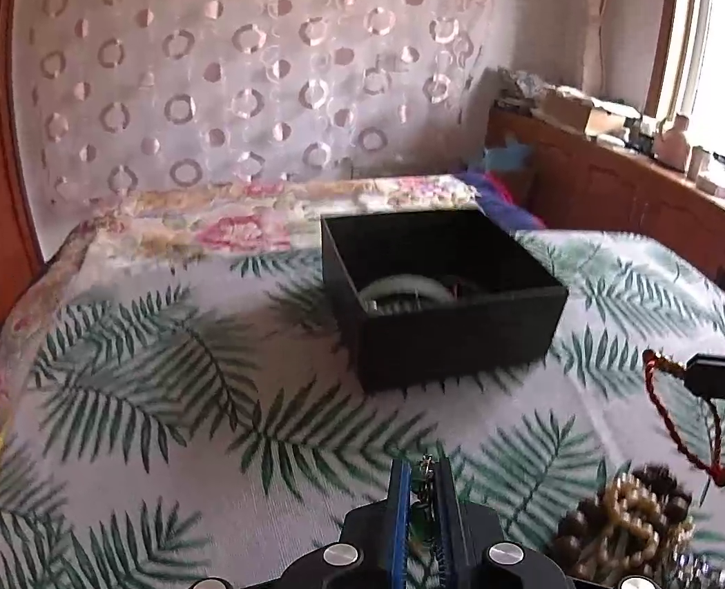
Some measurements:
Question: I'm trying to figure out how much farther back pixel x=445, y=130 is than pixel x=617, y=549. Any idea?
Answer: 2.00 meters

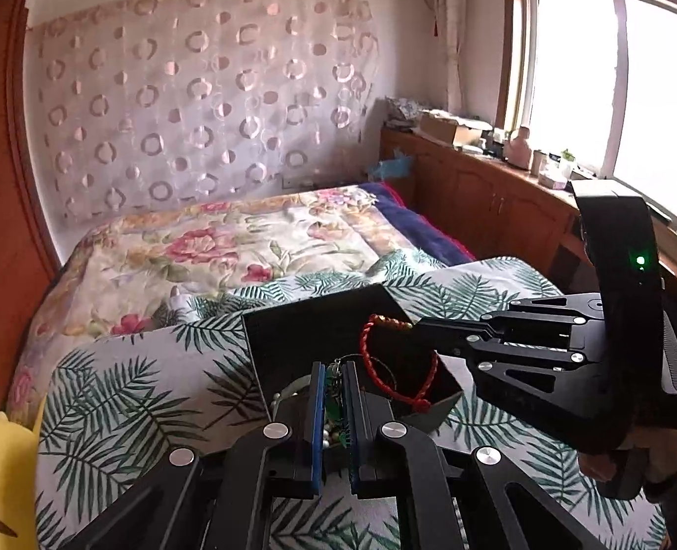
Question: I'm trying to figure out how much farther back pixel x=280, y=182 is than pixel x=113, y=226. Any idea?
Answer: 1.01 meters

